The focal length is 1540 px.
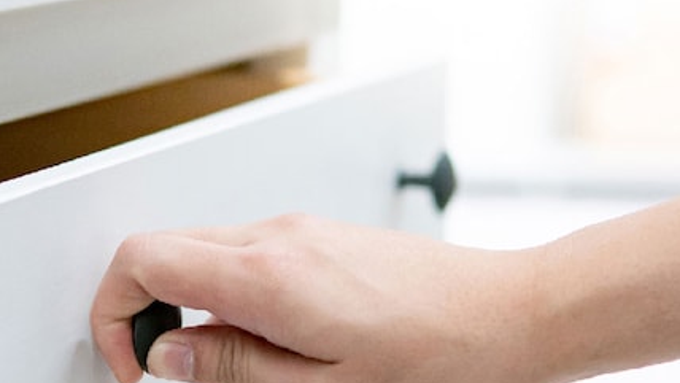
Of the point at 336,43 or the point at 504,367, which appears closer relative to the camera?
the point at 504,367

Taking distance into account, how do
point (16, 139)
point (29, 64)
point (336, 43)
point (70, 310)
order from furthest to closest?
point (336, 43) → point (16, 139) → point (29, 64) → point (70, 310)

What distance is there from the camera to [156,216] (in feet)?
1.73

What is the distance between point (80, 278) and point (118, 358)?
3 cm

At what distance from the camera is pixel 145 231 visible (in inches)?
20.4

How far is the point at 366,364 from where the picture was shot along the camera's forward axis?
20.2 inches

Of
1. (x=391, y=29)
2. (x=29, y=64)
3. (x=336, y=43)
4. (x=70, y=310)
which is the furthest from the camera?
(x=391, y=29)

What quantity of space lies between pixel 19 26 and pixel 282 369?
17cm

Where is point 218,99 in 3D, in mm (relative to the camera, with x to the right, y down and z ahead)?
(-66, -50, 833)

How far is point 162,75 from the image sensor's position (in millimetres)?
699

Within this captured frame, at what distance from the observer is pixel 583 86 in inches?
98.9

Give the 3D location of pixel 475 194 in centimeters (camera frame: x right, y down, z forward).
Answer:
(21, 1, 244)

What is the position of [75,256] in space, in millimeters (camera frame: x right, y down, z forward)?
(-84, 21, 484)

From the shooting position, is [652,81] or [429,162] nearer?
[429,162]

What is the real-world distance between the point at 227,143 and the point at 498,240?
1795 mm

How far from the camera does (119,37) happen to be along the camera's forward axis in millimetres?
653

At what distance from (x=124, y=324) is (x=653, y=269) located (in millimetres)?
184

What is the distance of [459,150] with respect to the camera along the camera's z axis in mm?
2467

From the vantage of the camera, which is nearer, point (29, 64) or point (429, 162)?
point (29, 64)

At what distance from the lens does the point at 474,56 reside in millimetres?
2434

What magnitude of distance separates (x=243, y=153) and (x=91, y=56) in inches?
3.6

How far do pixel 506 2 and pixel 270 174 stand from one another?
1868mm

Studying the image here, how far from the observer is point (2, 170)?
0.74m
